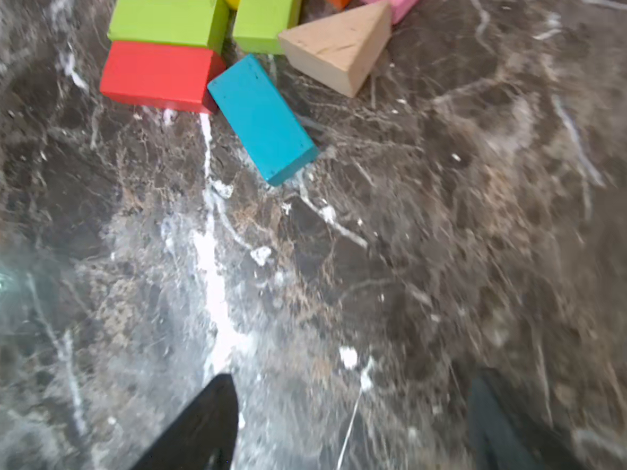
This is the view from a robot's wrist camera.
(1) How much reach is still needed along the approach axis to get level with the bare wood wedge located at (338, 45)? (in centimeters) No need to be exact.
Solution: About 11 cm.
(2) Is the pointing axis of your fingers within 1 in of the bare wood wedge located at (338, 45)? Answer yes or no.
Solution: No.
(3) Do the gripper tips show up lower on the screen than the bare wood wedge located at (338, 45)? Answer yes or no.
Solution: Yes.
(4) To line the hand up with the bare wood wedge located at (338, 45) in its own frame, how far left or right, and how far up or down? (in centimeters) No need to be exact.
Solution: Left: 1 cm, then up: 7 cm.
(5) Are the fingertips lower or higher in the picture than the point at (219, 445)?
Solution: Higher.
